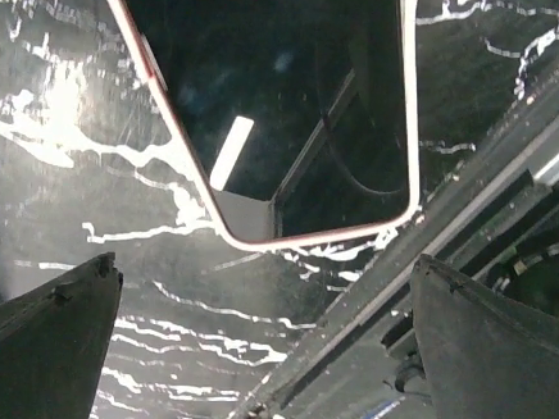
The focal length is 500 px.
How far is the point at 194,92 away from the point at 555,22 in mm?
109

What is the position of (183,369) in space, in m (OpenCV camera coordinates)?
(-0.057, 0.095, 0.298)

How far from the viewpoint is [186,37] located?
0.137 metres

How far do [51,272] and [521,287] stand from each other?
0.670 ft

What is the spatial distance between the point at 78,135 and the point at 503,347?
0.143 m

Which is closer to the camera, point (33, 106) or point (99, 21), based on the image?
point (99, 21)

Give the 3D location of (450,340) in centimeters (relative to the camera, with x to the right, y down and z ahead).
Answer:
(3.9, 3.0, 11.7)

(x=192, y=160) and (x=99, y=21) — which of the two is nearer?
(x=99, y=21)

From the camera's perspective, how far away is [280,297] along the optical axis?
247 millimetres

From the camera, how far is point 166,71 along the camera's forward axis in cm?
14.5

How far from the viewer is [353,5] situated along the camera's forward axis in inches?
5.16

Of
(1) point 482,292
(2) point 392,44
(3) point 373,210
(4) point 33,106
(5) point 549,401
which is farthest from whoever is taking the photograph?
(3) point 373,210

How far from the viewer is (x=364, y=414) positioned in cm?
36.1

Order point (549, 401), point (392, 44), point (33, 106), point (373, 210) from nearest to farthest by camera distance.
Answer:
point (549, 401) < point (392, 44) < point (33, 106) < point (373, 210)

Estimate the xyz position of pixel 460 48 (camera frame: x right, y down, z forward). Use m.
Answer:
(0.055, -0.049, 0.152)

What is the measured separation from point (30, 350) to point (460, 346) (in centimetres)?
8.9

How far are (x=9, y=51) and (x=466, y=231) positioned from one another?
0.187m

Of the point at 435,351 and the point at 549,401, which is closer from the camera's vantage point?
the point at 549,401

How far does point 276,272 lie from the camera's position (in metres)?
0.231

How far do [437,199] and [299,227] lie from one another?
57 millimetres

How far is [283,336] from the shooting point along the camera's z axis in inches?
10.80

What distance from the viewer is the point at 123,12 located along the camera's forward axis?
0.129 m

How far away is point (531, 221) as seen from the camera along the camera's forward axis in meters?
0.212
